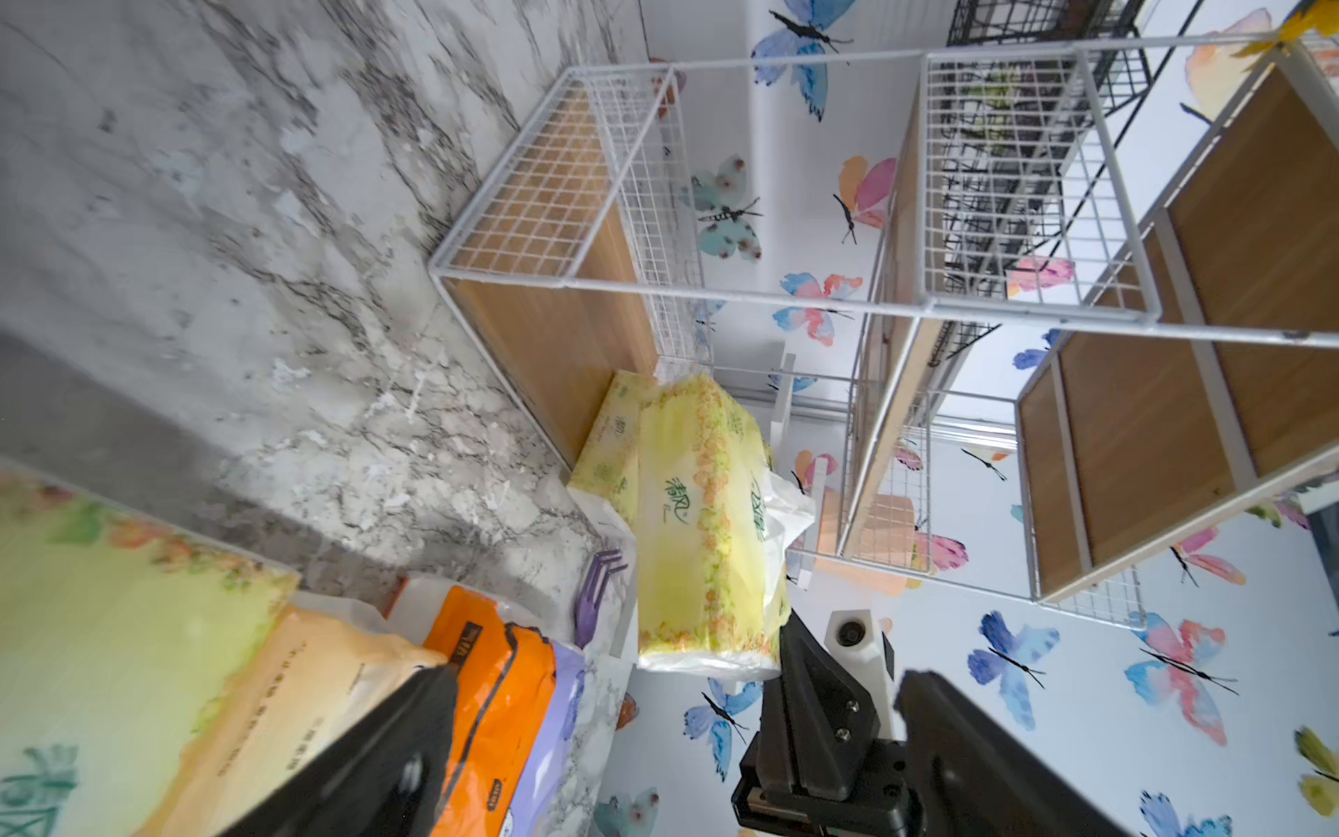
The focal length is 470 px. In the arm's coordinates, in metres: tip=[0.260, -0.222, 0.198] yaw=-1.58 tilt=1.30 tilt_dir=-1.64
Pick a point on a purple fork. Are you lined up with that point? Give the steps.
Purple fork: pixel (597, 573)
Spot straight below the gripper: (199, 558)
Offset right in the image ≈ 0.279 m
Offset up in the image ≈ -0.299 m
Image right, in the arm's axes = (cos(yaw), sin(yaw)) = (cos(-1.58), sin(-1.58)) = (-0.009, -1.000)
Image up, in the arm's axes = (-sin(yaw), cos(yaw)) = (1.000, -0.009)
Move = offset right · image right + offset up · image up = 0.279 · (-0.009, -1.000) + (-0.299) · (1.000, -0.009) = (-0.302, -0.276) m
Goal = tip + move = (0.260, -0.222) + (-0.302, -0.276) = (-0.042, -0.498) m
Length of the move = √((-0.302)² + (-0.276)²) = 0.409 m
Lined up (within 0.02 m)? 0.409 ≥ 0.02, so no
